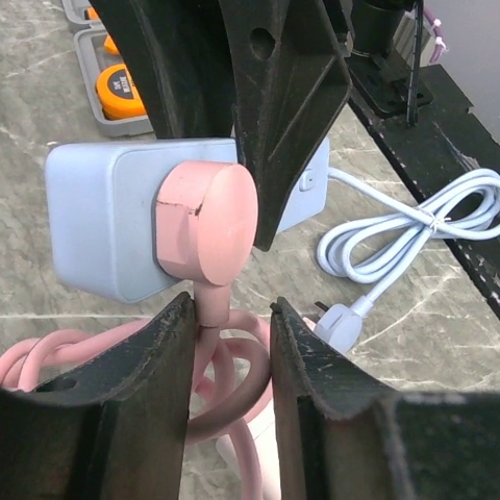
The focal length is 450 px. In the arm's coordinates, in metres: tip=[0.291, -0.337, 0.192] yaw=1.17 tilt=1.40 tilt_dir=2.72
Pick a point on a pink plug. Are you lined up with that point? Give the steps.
Pink plug: at (207, 197)
Where the gripper would land if lowered straight down: (235, 305)
Error right in the picture ≈ -0.011 m
Error up in the picture ≈ 0.014 m
Picture right, in the arm's axes = (cos(yaw), sin(yaw)) = (cos(1.17), sin(1.17)) = (0.390, 0.921)
Picture up, in the arm's axes = (-sin(yaw), cos(yaw)) = (-0.921, 0.390)
Move = error right · picture right + error up · picture up = -0.011 · (0.390, 0.921) + 0.014 · (-0.921, 0.390) = (-0.017, -0.005) m
Goal = tip + move = (0.291, -0.337) + (-0.017, -0.005) = (0.274, -0.342) m
Distance to move = √((-0.017)² + (-0.005)²) = 0.018 m
Lined up (within 0.02 m)? 0.018 < 0.02, so yes
